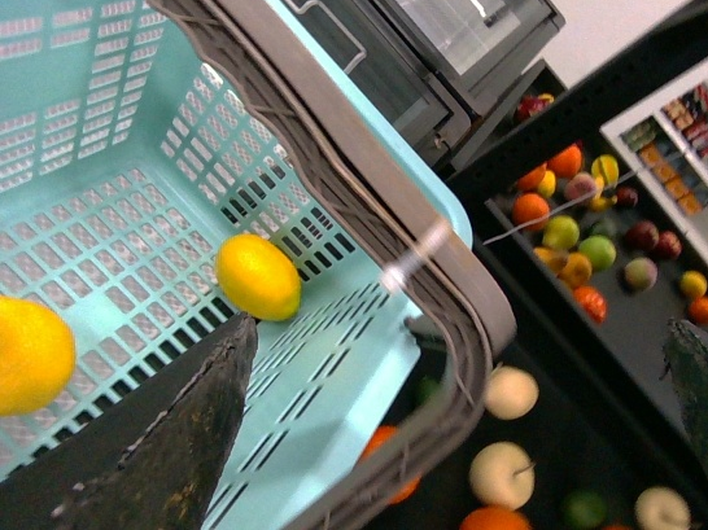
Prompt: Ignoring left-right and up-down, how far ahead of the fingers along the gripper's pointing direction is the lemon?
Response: 25.9cm.

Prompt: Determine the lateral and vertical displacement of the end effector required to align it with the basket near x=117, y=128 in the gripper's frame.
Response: Left: 24.5cm and down: 7.0cm.

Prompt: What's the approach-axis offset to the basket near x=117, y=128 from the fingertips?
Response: 31.5cm.

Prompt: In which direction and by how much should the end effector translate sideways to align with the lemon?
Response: Left: 13.2cm.

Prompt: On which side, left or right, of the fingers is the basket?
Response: Left.

